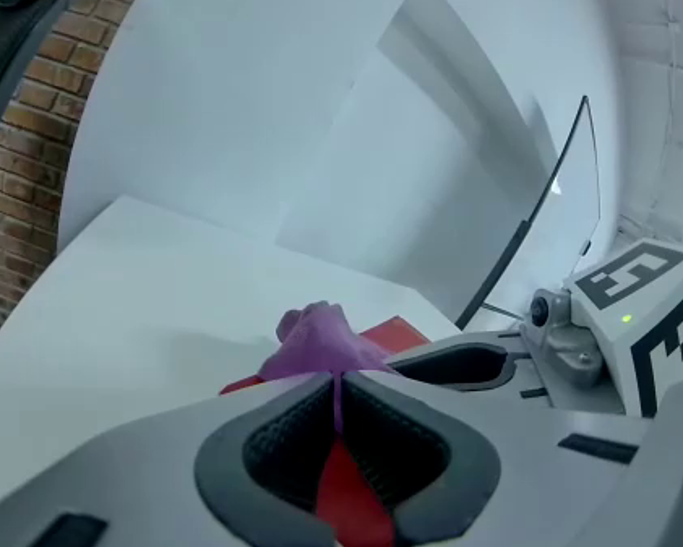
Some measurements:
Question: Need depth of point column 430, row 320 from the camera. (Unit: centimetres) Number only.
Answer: 59.3

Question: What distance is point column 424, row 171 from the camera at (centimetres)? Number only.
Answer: 77.0

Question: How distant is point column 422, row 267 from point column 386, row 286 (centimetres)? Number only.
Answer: 44.2

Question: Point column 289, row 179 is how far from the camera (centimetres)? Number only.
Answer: 43.3

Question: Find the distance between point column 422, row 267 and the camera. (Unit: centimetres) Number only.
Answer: 102.9

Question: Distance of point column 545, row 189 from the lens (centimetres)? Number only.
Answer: 66.6

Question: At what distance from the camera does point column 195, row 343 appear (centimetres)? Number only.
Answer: 19.1

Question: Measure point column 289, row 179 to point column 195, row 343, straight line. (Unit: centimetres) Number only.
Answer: 34.2

